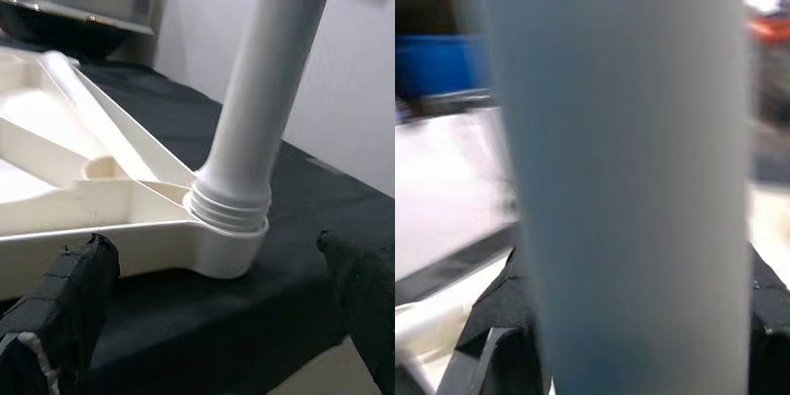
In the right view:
Q1. Measure how far the leg @ (628, 190) and the spot at pixel (499, 338) are from each other. In cm, please.
A1. The real-world distance between the leg @ (628, 190) and the spot at pixel (499, 338) is approximately 3.6 cm.

Q2. The leg @ (628, 190) — depth (cm)?
A2. Along the camera's viewing axis, the leg @ (628, 190) is 5.1 cm out.

Q3. What's the camera depth reading for the spot at pixel (462, 353) (cm)?
A3. The distance between the lens and the spot at pixel (462, 353) is 6.1 cm.

Q4. Depth to the spot at pixel (771, 318), please. In cm, please.
A4. The spot at pixel (771, 318) lies at roughly 6.2 cm from the camera.

Q5. Do you think the spot at pixel (491, 303) or the spot at pixel (661, 48) is closer to the camera?
A5. Between the spot at pixel (491, 303) and the spot at pixel (661, 48), the one closer to the camera is the spot at pixel (661, 48).

Q6. Checking: how far is the spot at pixel (558, 41) from my camera right now (cm)?
A6. Looking through the camera, the spot at pixel (558, 41) is about 4.7 cm away.

Q7. distance camera the spot at pixel (692, 175)
In cm, please.
A7. The camera sees the spot at pixel (692, 175) at a depth of 5.1 cm.

Q8. what is distance of the spot at pixel (499, 338) to the camera
In cm, please.
A8. Seen from the camera, the spot at pixel (499, 338) lies at a depth of 6.1 cm.

